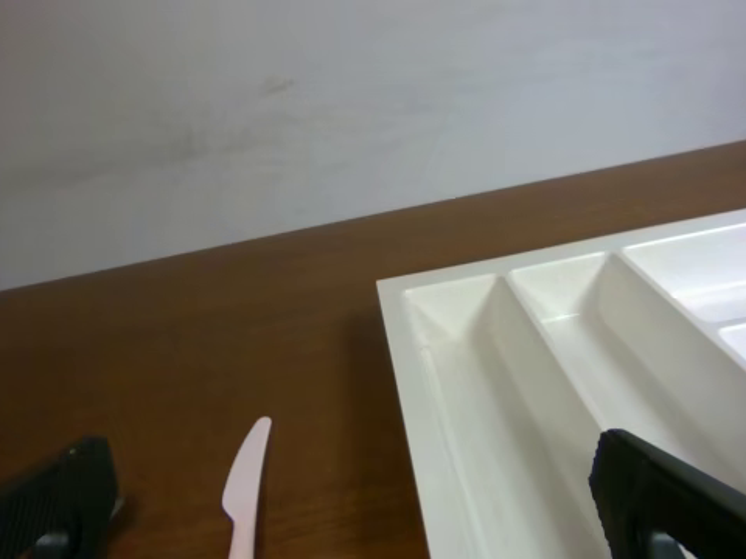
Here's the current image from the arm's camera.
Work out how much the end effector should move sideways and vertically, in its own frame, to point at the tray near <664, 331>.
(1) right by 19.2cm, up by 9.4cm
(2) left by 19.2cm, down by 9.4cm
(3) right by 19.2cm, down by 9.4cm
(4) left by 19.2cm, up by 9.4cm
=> 3
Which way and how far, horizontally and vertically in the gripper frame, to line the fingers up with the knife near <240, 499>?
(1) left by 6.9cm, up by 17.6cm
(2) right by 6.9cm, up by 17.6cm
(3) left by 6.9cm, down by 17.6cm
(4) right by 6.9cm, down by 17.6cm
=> 3
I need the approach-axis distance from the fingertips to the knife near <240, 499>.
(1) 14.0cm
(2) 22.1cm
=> 1
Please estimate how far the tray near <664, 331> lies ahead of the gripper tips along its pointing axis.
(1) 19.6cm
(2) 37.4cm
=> 1
